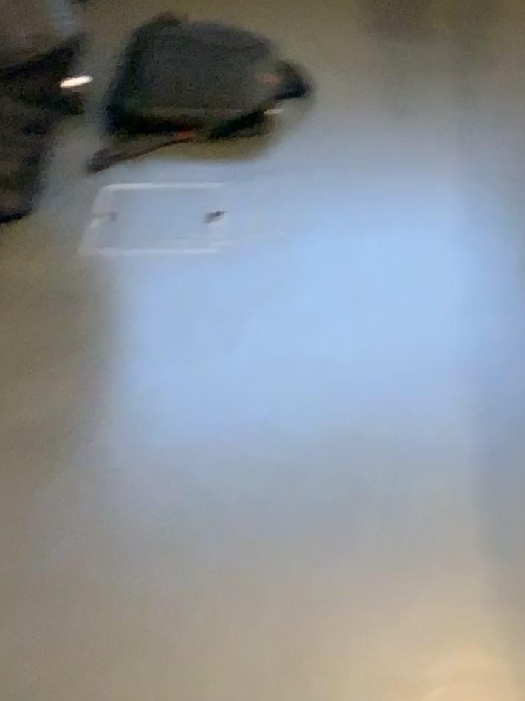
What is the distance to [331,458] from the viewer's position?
199 cm

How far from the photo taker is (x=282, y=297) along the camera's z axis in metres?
2.35

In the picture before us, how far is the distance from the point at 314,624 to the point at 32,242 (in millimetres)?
1191

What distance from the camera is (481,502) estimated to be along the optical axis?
6.17 feet

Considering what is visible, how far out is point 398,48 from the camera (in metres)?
3.23

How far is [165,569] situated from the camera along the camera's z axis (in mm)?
1818

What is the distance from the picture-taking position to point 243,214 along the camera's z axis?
260 centimetres

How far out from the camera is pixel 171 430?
2063 millimetres

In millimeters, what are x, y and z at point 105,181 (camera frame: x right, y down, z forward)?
(-361, -389, 2752)

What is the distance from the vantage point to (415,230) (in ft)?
8.24

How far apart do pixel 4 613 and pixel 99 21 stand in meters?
2.47

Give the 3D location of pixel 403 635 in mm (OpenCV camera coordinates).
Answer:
(201, 405, 1688)

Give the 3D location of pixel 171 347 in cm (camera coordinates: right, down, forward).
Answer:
(-17, -1, 224)

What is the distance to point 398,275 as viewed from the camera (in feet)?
7.83
